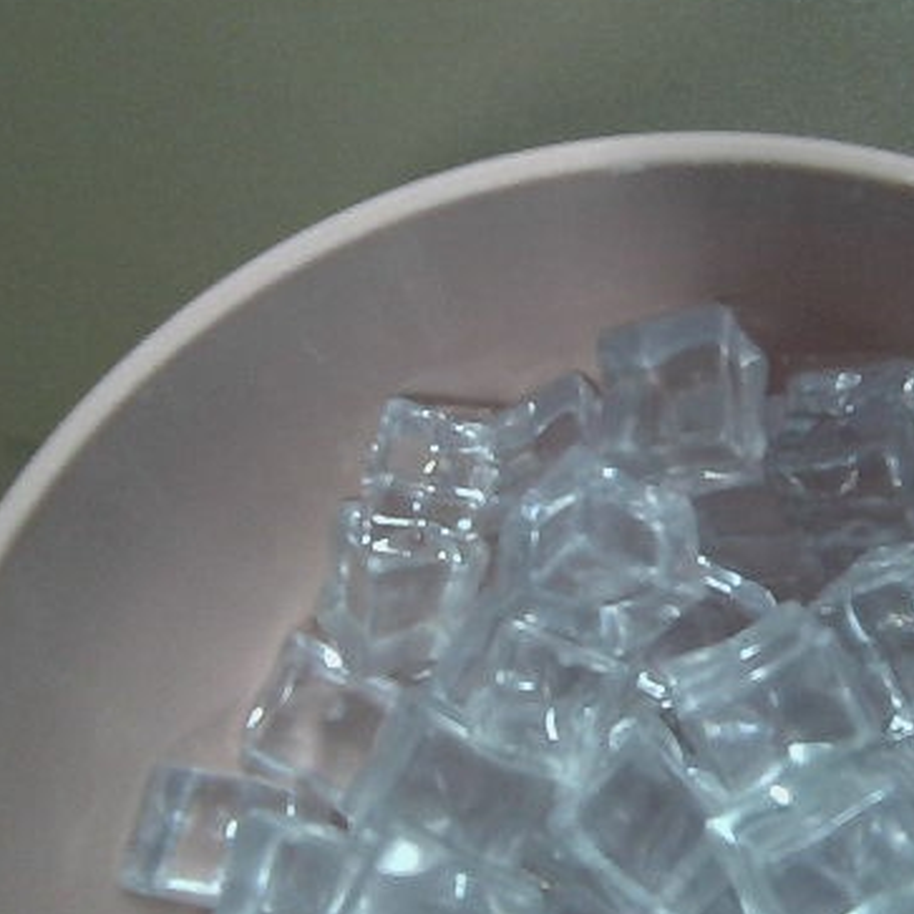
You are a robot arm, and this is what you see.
- Edge to edge, how wide is the ice near <683, 373> (centimeters)?
- ~2.5 cm.
- please estimate depth for the ice near <683, 373>
Give it in centimeters.
- ~18.0 cm.
